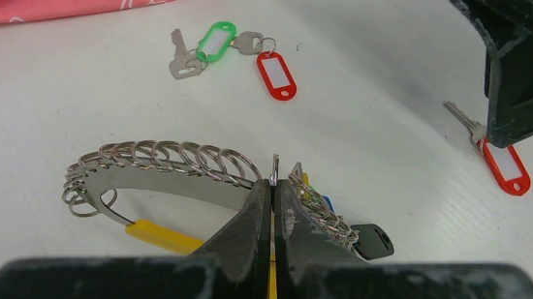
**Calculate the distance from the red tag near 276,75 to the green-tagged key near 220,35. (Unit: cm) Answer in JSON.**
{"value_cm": 6.2}

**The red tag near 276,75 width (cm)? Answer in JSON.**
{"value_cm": 2.1}

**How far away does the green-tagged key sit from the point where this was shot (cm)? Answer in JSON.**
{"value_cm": 31.2}

